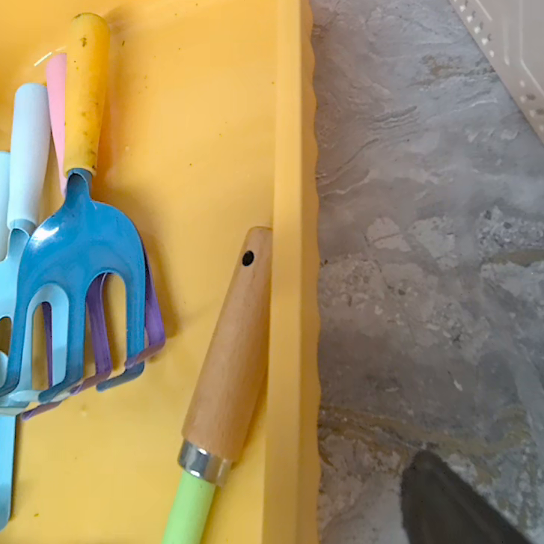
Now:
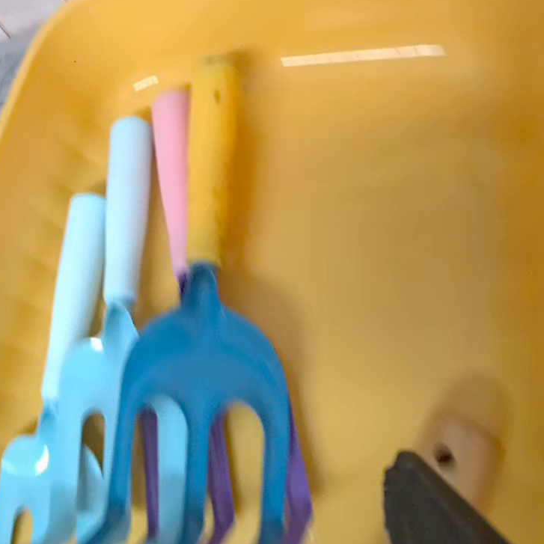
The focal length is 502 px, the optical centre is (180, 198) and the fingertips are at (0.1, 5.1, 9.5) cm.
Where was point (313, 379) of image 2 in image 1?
[168, 247]
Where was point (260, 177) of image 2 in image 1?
[129, 106]
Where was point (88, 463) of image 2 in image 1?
out of view
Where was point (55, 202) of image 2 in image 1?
out of view
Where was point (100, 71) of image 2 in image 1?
[2, 54]
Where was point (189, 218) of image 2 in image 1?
[67, 141]
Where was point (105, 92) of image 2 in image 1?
[11, 72]
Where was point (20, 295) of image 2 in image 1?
out of view
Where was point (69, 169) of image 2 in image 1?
out of view
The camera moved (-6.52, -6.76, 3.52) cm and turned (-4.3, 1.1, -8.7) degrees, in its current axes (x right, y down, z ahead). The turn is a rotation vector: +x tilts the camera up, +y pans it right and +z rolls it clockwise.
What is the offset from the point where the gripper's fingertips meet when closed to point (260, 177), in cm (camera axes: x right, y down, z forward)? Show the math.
Match in image 1: (129, 106)
Lens distortion: small
Corrected for the turn = (129, 106) rotated by (4.3, -1.1, 8.7) degrees = (136, 59)
Disparity in x = 136 - 260 = -124 px
Pixels from centre = 136 - 180 = -44 px
Depth = (focal length * move right - pixels from centre * move ahead) / disparity = (502 * (-6.52) - (-44) * 3.52) / (-124) = (-3273.04 - (-154.88)) / (-124) = -3118.16 / (-124) = 25.1 cm
Right of the camera = (x - centre x) * depth / focal length = (260 - 180) * 25.1 / 502 = 4.0 cm
Down from the camera = (y - centre y) * depth / focal length = (177 - 198) * 25.1 / 502 = -1.1 cm
From the fingertips = (right, down, depth) - fingertips = (4.0, -1.1, 25.1) - (0.1, 5.1, 9.5) = (3.9, -6.2, 15.6) cm
Would the fingertips close on that exact spot? no
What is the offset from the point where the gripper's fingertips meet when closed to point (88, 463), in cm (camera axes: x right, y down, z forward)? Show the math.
Match in image 1: out of view, so can't triangulate
Estimated depth ≈ 23.0 cm
Right of the camera ≈ -4.2 cm
Down from the camera ≈ 11.3 cm
From the fingertips = (right, down, depth) - fingertips = (-4.2, 11.3, 23.0) - (0.1, 5.1, 9.5) = (-4.3, 6.2, 13.5) cm
Would the fingertips close on that exact spot? no
